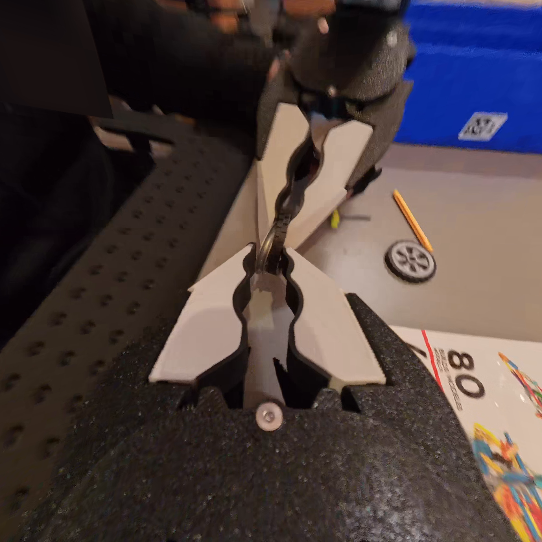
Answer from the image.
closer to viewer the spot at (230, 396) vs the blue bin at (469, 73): spot at (230, 396)
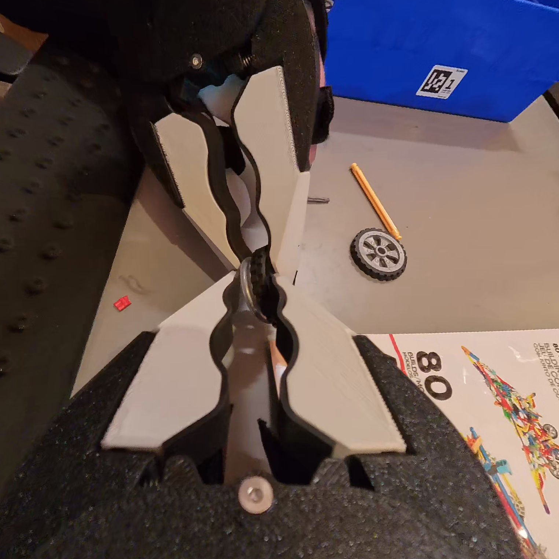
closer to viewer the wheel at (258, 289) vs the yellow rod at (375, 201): wheel
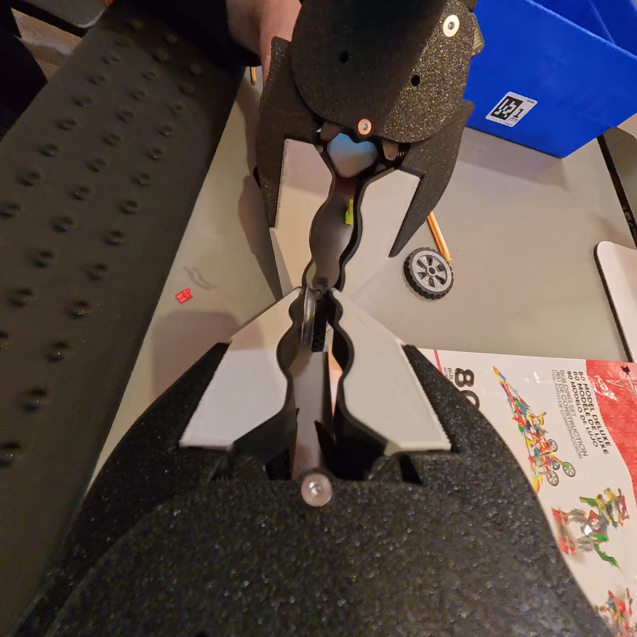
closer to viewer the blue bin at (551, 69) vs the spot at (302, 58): spot at (302, 58)
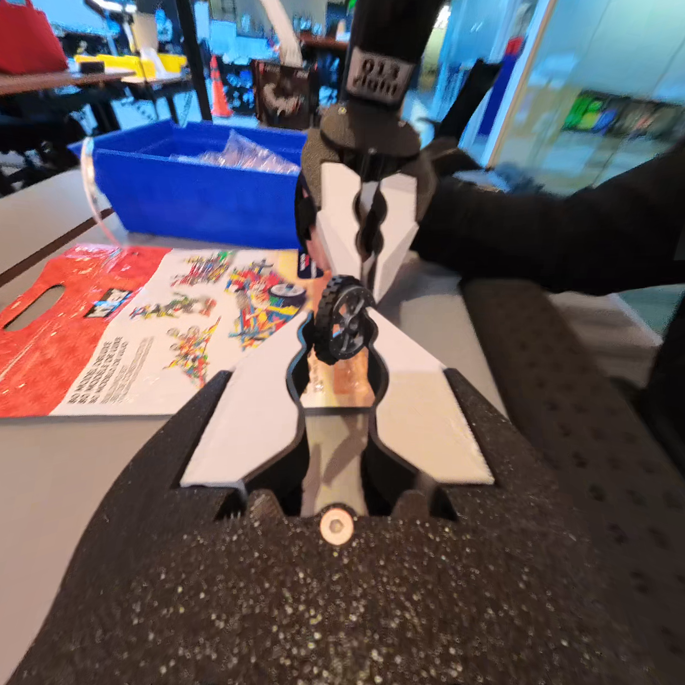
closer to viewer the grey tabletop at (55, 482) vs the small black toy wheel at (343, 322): small black toy wheel
